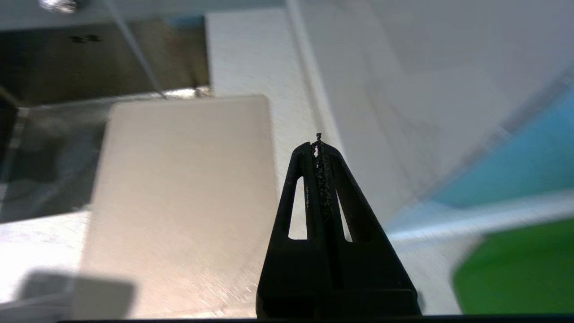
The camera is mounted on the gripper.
how far away is the spot at 119,70 from the camera in this shot
[cm] Just the number. 68.6
I'd like the distance from the camera to the spot at 159,165. [cm] Just the number. 40.5
What depth would a depth sensor at the camera report for the spot at 445,308? [cm] Just the number. 34.6
Find the distance between the spot at 61,94 and the camera. [cm] Just the number. 71.2
